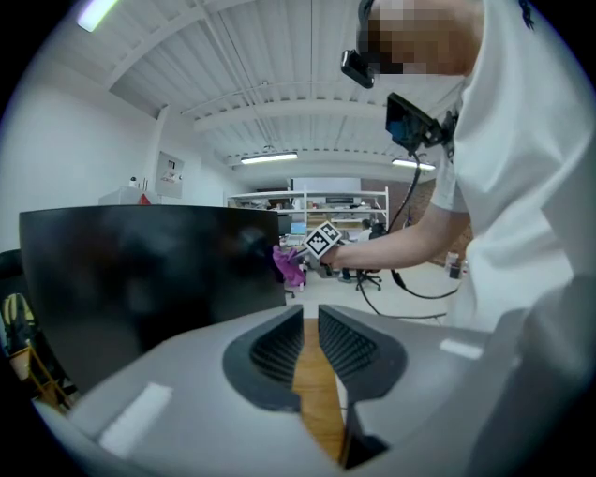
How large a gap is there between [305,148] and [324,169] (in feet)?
2.117

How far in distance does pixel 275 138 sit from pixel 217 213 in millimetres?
2806

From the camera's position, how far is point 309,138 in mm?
2387

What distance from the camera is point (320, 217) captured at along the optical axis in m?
2.864

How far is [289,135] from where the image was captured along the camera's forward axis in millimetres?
2295

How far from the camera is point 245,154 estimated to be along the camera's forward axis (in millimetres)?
2911

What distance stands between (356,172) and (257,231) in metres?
3.427

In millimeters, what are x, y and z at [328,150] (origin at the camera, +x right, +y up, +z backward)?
(669, 1964, -2804)

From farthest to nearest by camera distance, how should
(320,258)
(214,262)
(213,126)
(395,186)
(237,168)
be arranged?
(395,186) → (237,168) → (213,126) → (320,258) → (214,262)

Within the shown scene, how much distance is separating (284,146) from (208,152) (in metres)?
1.557

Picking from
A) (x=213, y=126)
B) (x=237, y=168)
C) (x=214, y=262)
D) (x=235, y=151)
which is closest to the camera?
(x=214, y=262)

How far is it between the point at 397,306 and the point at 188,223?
2.167 metres

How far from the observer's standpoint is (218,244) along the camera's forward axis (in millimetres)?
282

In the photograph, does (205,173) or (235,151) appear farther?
(235,151)

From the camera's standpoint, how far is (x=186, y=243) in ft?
0.743

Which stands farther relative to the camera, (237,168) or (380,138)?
(237,168)

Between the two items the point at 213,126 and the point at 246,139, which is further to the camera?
the point at 246,139

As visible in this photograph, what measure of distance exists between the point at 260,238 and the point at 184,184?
215.0cm

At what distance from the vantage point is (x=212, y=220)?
10.65 inches

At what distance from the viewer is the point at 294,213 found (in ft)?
9.895

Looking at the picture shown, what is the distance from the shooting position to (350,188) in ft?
15.178

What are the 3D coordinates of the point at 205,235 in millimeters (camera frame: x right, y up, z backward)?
(-186, 5, -258)

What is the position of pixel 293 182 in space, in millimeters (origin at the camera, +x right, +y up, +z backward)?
(-153, 1977, -4760)
